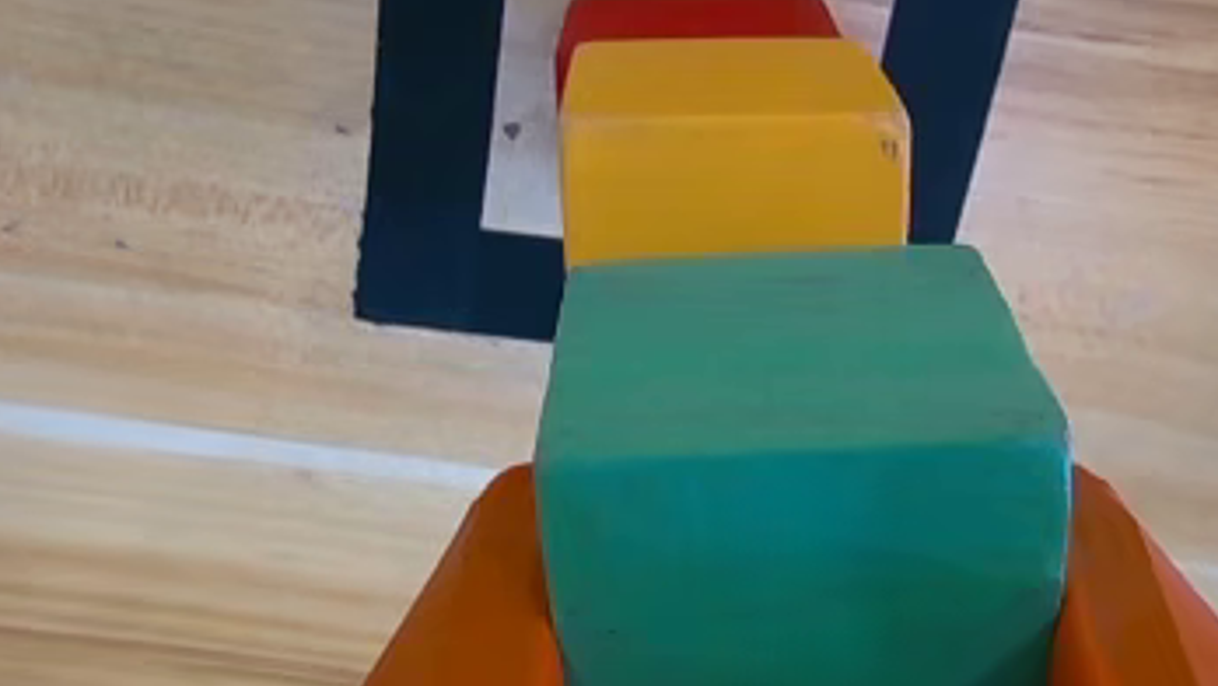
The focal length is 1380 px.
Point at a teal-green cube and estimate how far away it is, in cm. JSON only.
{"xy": [799, 453], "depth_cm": 10.6}
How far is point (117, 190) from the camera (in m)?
0.233
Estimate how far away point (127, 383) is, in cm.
25.0
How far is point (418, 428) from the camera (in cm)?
25.6
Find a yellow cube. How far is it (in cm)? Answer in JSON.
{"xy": [708, 148], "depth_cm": 15.0}
